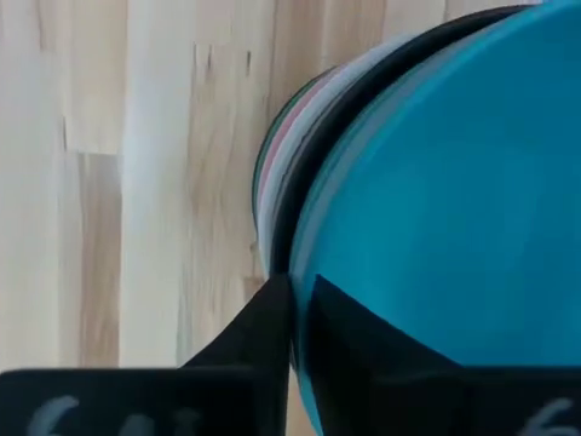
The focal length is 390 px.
pixel (x=570, y=313) further from lens than pixel (x=29, y=61)
Write 1 for yes and 0 for no. Answer: 0
Does the gap between the lens and pixel (x=13, y=125) exceed 19 cm? Write 1 for yes and 0 for no. Answer: 1
Judge whether pixel (x=516, y=237) lies more than 8 cm away from the camera. Write 1 for yes and 0 for no. Answer: 1
